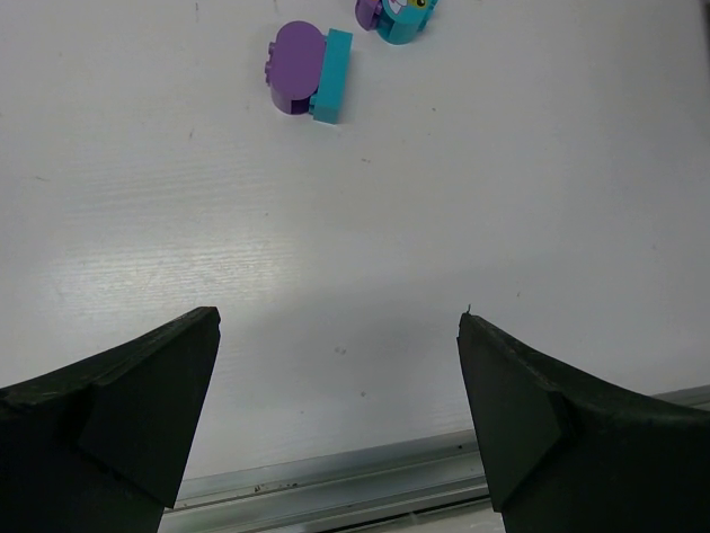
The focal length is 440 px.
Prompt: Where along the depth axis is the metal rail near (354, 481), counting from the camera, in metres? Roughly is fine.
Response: Roughly 0.36 metres.

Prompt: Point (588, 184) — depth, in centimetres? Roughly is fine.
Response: Roughly 41 centimetres.

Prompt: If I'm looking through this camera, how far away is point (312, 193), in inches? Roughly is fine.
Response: Roughly 14 inches.

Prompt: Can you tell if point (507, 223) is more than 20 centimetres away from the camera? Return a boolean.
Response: True

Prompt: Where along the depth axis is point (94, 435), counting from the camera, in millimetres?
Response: Roughly 80 millimetres.

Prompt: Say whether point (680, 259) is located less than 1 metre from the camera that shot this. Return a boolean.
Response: True

